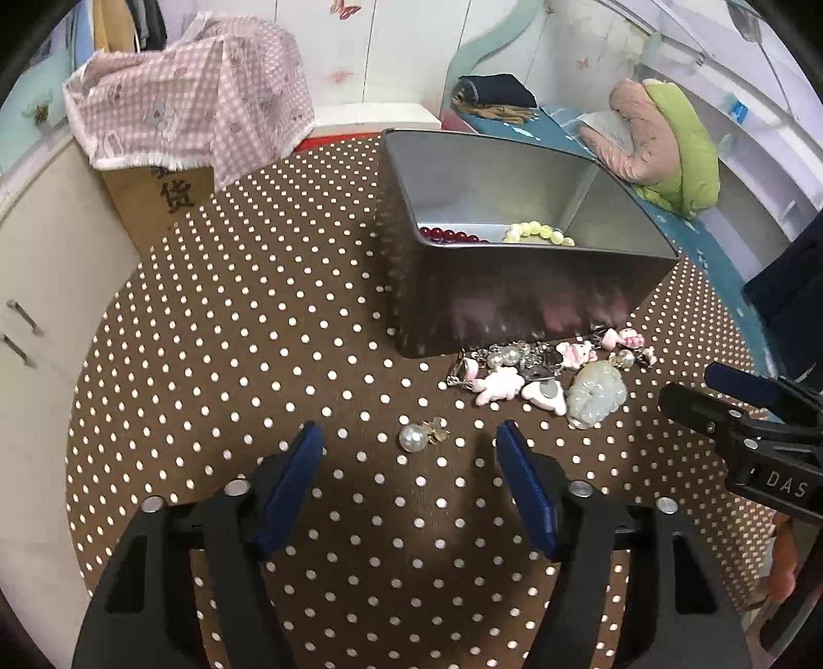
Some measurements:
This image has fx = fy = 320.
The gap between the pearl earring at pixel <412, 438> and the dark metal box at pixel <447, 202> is 2.9 centimetres.
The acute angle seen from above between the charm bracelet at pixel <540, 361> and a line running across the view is 7 degrees.
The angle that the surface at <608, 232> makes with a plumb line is 2 degrees.
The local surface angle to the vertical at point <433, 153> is 1 degree.
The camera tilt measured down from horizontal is 57 degrees.
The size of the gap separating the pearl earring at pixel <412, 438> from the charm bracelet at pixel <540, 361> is 1.6 centimetres.
